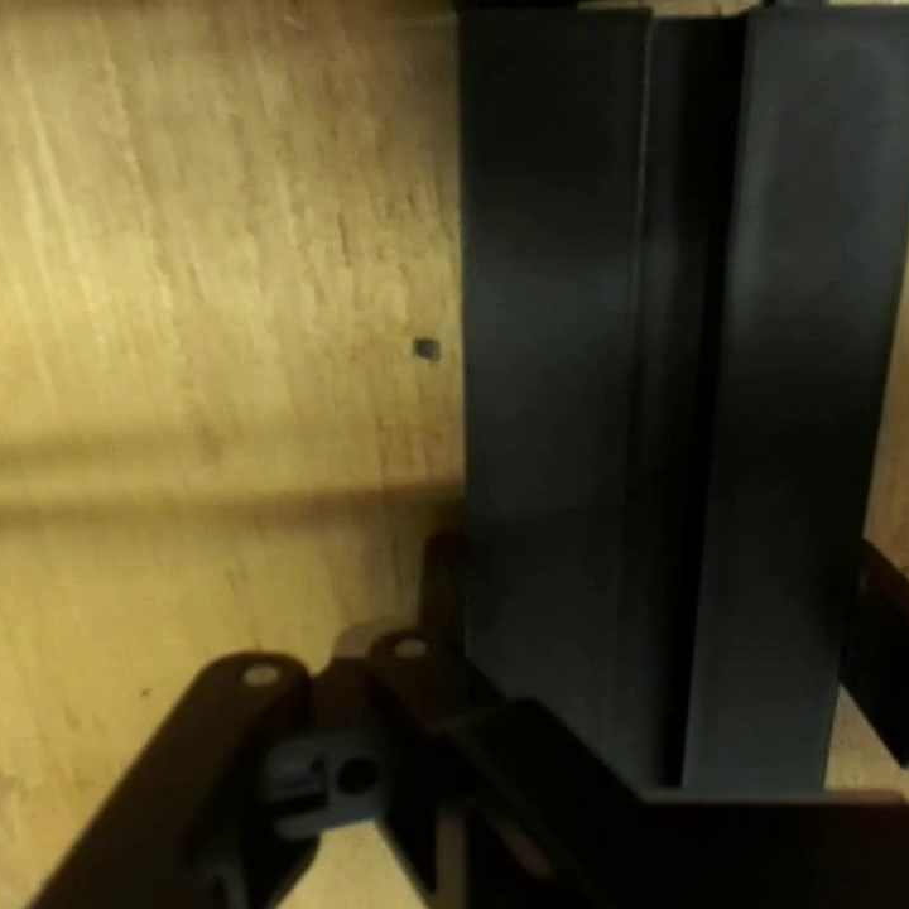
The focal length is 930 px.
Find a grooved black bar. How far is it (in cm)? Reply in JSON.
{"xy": [837, 58], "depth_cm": 12.3}
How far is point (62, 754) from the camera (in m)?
0.185
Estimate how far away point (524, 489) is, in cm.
14.5
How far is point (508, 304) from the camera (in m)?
0.134
